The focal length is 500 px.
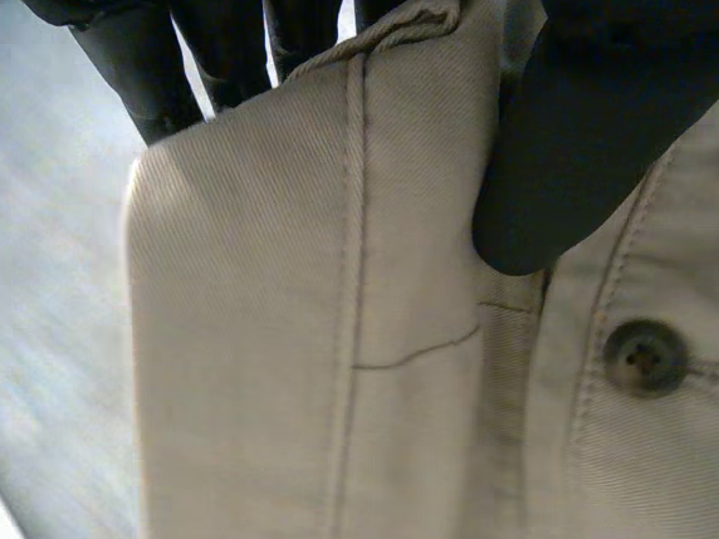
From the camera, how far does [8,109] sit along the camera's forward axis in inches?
33.23

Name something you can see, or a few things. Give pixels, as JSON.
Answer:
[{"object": "waistband", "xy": [399, 14]}]

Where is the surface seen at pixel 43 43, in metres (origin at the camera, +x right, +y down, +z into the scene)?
(-0.548, -0.393, 0.865)

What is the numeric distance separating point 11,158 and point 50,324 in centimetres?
30.7

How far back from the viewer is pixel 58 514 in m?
0.624

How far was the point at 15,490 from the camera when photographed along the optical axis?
645mm

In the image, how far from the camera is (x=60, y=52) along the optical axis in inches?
33.53

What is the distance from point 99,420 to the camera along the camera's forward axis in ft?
2.139

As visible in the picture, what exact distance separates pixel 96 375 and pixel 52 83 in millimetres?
511

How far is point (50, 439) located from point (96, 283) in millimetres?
214

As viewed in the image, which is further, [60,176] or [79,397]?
[60,176]

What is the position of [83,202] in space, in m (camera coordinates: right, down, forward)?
(-0.422, -0.102, 0.762)

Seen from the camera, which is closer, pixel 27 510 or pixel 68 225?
pixel 27 510

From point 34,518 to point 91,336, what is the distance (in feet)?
0.764

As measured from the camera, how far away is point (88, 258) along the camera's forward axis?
2.402ft

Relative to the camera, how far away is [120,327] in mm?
685

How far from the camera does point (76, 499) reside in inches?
24.54
